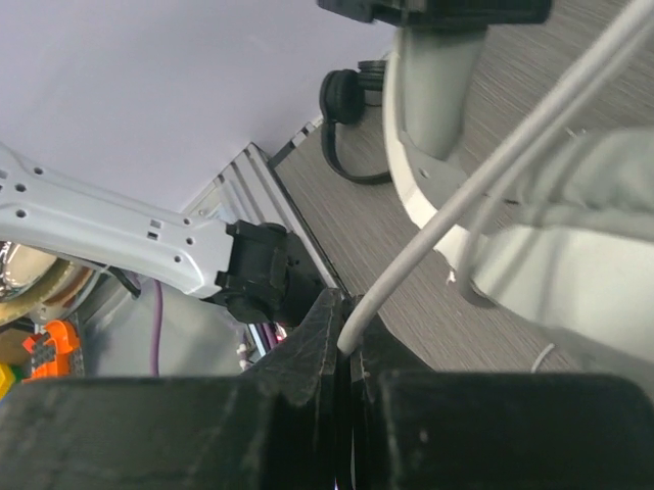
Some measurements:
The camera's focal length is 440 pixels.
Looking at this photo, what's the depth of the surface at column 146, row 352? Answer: It's 66 centimetres away.
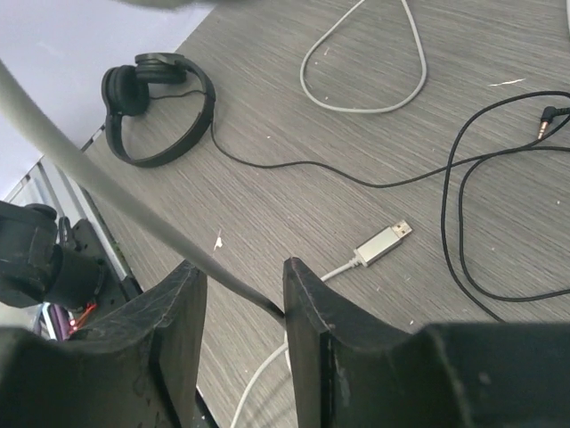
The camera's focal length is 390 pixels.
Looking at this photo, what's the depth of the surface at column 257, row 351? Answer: It's 33 centimetres away.
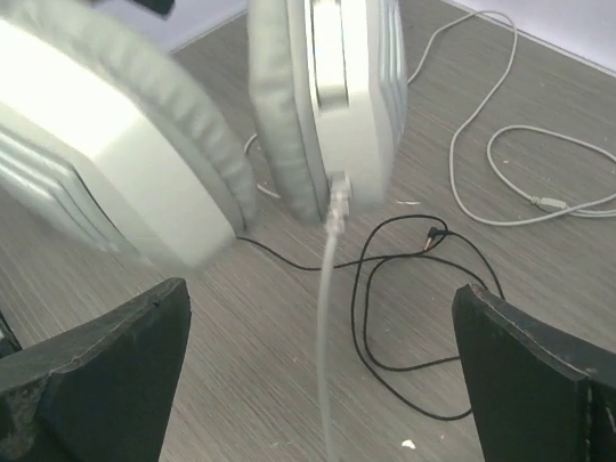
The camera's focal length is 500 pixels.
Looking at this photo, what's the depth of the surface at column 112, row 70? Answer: It's 14 centimetres away.
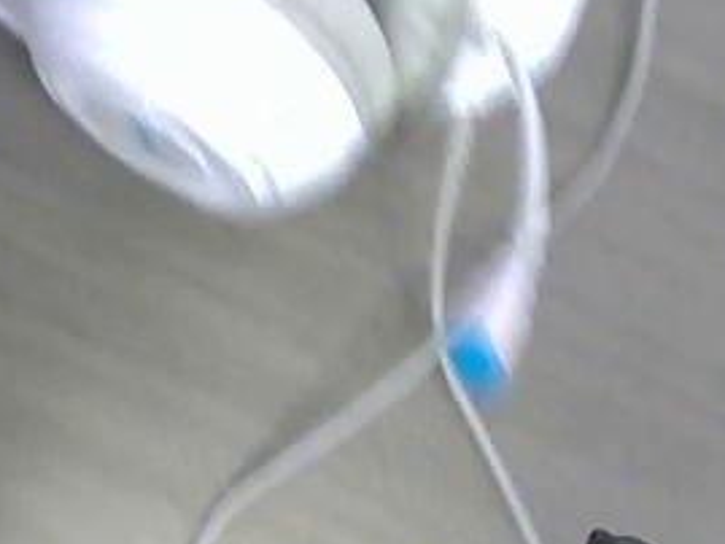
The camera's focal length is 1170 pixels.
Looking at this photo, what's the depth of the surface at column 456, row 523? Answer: It's 39 centimetres away.
